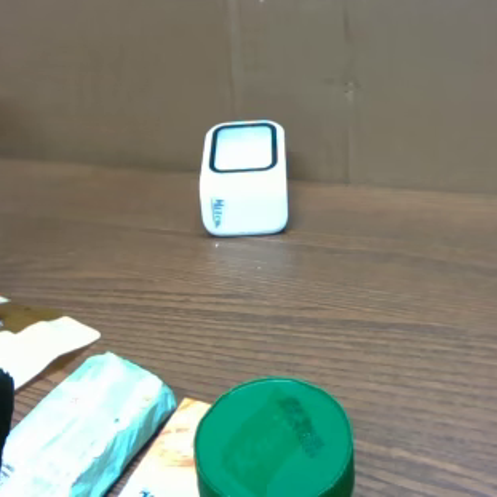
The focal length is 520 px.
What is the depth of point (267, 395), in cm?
23.1
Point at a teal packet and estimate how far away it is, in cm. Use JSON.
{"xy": [80, 435], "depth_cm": 29.1}
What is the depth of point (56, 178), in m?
0.744
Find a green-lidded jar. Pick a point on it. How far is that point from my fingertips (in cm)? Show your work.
Where the fingertips would meet: at (261, 397), depth ≈ 9.5 cm
Green-lidded jar: at (275, 427), depth ≈ 21.6 cm
Forward = object depth − fingertip depth = 21.6 − 9.5 = 12.1 cm
Right of the fingertips ≈ 0.6 cm
Down from the fingertips ≈ 5.7 cm
Total distance = √(forward² + right² + down²) = √(12.1² + 0.6² + 5.7²) = 13.4 cm
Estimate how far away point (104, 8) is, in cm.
68.3
